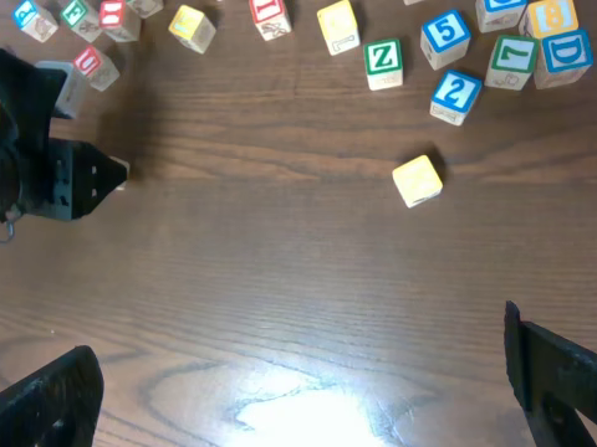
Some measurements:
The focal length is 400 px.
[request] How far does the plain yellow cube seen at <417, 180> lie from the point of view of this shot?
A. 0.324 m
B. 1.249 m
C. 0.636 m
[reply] A
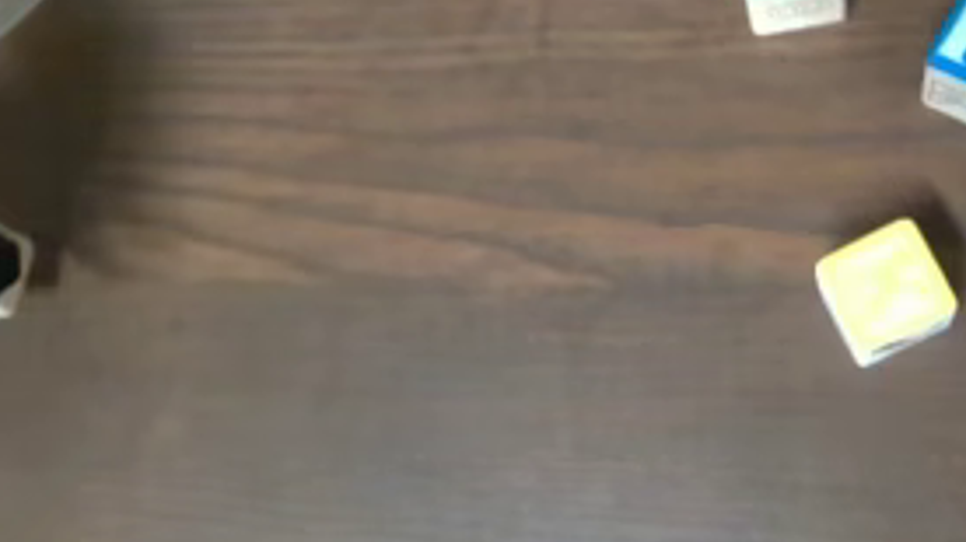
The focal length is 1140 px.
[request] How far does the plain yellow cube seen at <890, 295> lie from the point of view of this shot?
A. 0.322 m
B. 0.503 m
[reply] A
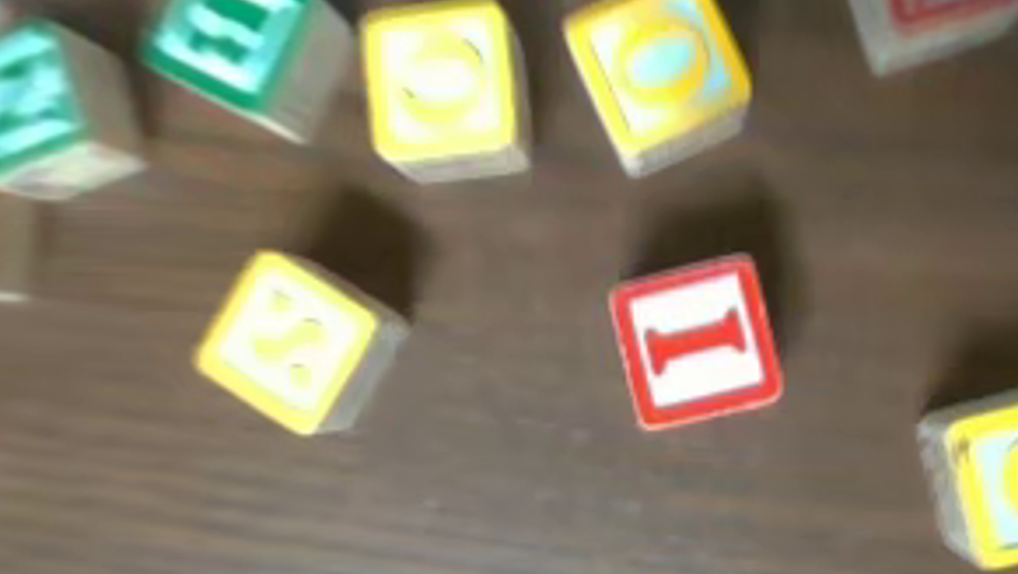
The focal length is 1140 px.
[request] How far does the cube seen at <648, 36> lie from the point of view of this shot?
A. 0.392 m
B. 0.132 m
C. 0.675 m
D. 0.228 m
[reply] D
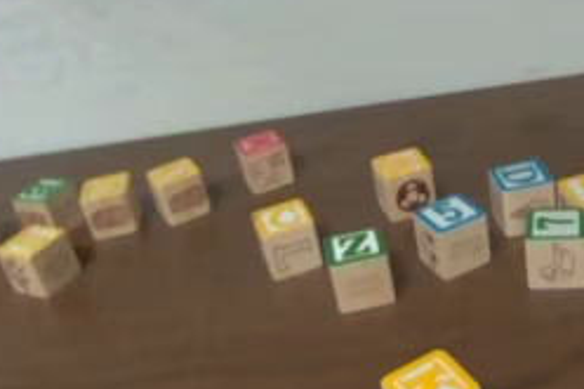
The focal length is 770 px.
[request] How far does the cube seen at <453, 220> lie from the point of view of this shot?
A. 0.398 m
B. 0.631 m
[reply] A
